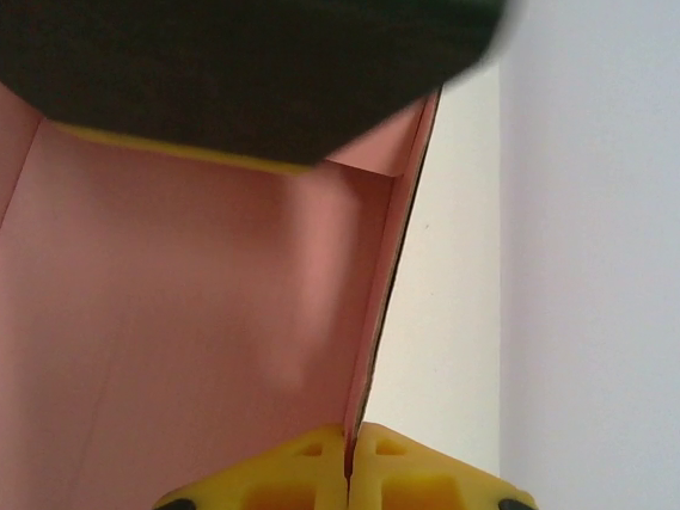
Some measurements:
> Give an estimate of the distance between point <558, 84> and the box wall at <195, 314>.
454 millimetres
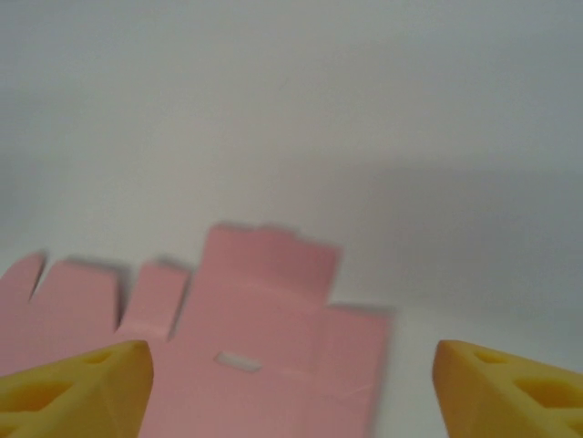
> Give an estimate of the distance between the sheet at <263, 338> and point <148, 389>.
134 millimetres
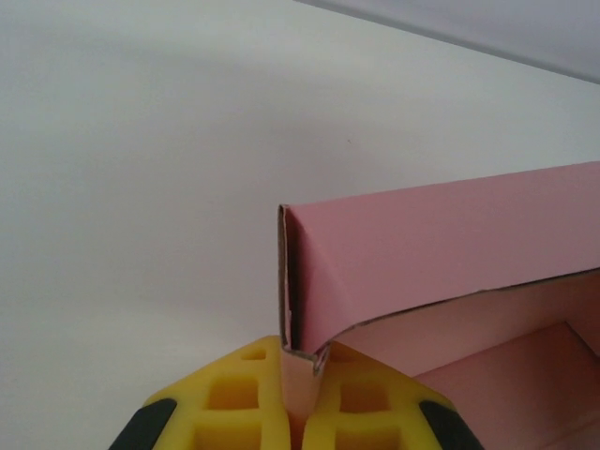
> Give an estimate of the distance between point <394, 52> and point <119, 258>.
337 millimetres
